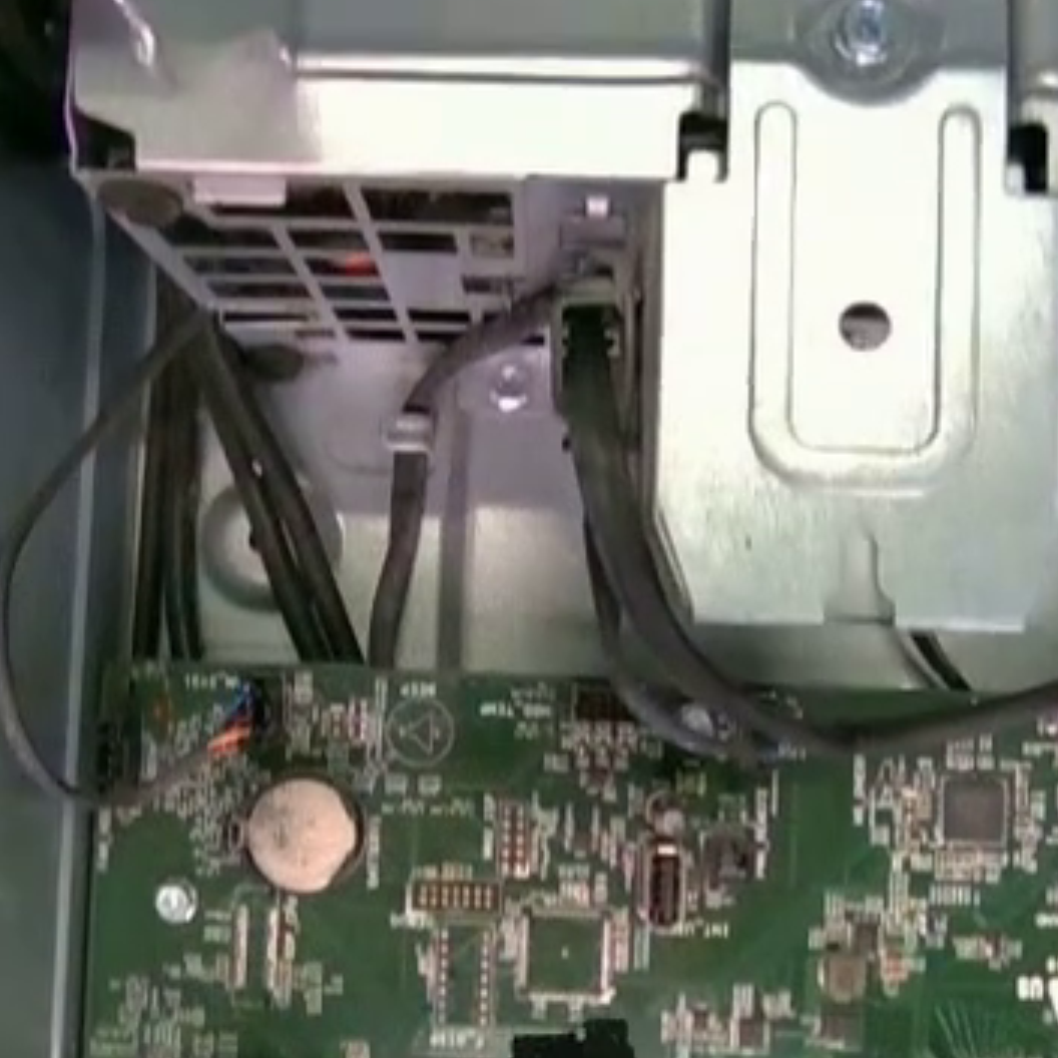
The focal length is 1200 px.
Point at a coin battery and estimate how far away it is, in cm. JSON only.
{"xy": [302, 828], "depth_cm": 21.5}
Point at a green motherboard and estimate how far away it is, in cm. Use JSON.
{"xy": [813, 879], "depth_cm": 21.9}
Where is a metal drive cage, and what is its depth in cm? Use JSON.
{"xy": [846, 305], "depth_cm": 14.1}
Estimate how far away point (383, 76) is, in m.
0.145
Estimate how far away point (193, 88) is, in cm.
14.6
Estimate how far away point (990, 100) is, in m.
0.142
